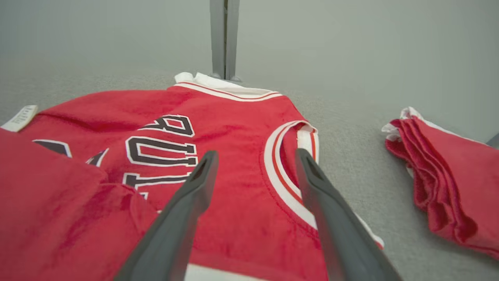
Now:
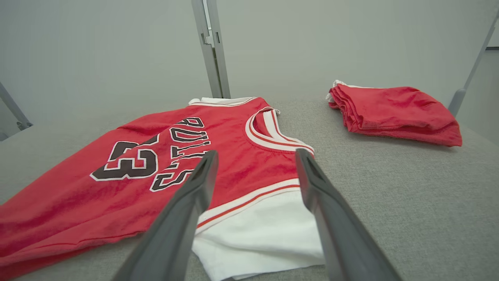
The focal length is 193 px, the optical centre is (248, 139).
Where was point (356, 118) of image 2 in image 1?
[455, 215]
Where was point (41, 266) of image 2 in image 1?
out of view
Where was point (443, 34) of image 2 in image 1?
out of view
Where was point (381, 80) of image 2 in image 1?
[425, 97]
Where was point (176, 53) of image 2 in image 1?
out of view
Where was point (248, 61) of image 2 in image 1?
[269, 29]
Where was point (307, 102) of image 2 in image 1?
[348, 125]
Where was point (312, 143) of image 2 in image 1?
hidden
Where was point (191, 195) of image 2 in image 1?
on the gripper
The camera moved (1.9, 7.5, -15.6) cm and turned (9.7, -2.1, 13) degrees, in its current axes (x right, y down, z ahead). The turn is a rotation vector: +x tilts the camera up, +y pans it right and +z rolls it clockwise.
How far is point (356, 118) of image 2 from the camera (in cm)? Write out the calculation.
In image 1: (455, 215)
Lens distortion: too large to triangulate
Estimated depth ≈ 28.1 cm
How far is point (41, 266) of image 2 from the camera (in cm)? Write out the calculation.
In image 1: out of view, so can't triangulate
Estimated depth ≈ 18.7 cm
